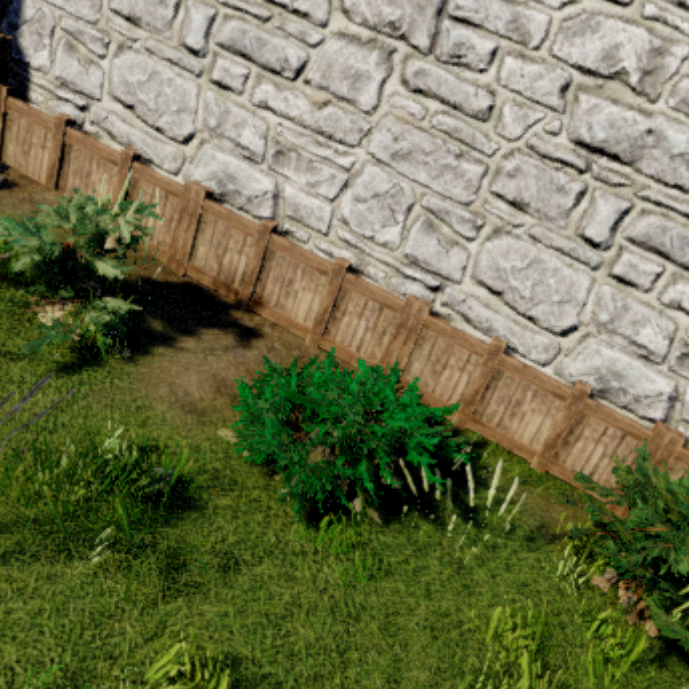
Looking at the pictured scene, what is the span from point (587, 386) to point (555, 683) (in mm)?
2956

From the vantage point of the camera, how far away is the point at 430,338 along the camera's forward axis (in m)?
7.18

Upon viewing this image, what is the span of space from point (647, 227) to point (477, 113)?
2.08 m

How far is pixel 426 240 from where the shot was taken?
7.02 metres

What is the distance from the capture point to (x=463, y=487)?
6413 millimetres

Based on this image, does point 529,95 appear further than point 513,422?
No

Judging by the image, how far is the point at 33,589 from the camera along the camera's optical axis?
14.2ft

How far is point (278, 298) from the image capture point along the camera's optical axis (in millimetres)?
7912

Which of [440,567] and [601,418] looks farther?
[601,418]

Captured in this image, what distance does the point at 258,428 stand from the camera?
5.55m

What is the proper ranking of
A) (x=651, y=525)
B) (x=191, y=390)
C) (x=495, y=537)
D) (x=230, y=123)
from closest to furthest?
(x=651, y=525)
(x=495, y=537)
(x=191, y=390)
(x=230, y=123)

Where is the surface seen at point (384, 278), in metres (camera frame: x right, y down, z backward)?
(0.50, -0.77, -7.40)

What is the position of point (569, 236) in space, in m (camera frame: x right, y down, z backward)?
(2.33, -1.12, -6.31)

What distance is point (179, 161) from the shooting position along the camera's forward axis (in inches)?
320

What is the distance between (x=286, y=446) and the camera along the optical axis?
5584 mm

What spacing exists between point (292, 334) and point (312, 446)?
294 centimetres

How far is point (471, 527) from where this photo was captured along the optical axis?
5.94m

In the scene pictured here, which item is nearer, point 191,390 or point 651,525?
point 651,525

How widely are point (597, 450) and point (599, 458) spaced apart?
0.10 m

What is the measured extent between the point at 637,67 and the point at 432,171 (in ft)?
7.44

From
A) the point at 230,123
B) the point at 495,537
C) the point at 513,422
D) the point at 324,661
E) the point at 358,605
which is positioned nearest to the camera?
the point at 324,661

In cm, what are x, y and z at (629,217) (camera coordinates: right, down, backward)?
(285, -126, -599)

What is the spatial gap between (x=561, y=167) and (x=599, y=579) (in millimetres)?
3968
